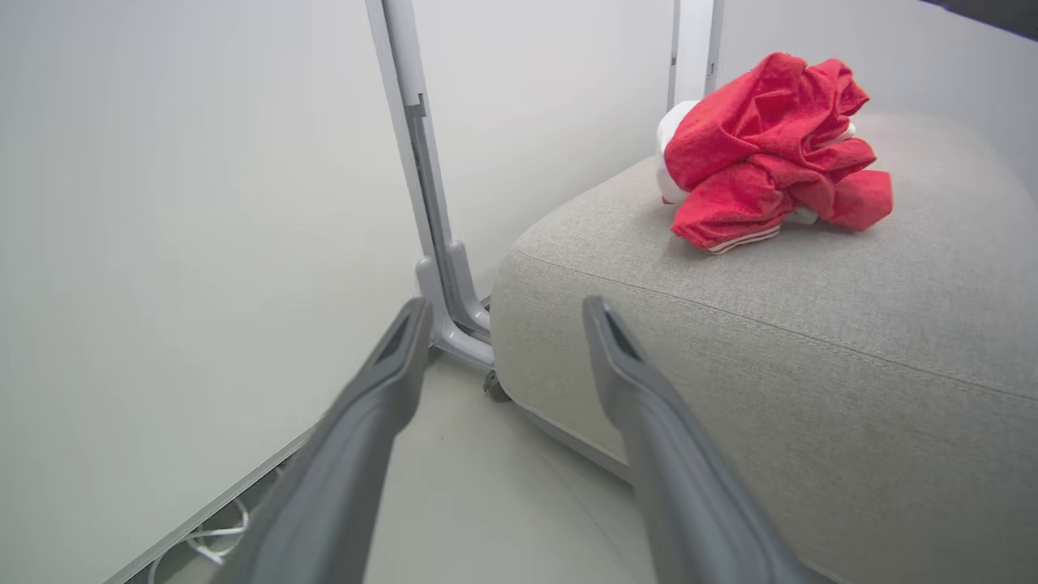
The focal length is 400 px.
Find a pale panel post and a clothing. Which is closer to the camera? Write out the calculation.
Pale panel post: pixel (431, 203), depth ≈ 69.2 cm
Clothing: pixel (771, 154), depth ≈ 33.2 cm
Comparison: 33.2 < 69.2
Closer to the camera: clothing
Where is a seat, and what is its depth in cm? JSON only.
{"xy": [812, 324], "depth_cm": 29.8}
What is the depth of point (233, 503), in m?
0.574
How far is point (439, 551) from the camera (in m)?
0.502
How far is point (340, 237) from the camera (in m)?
0.571
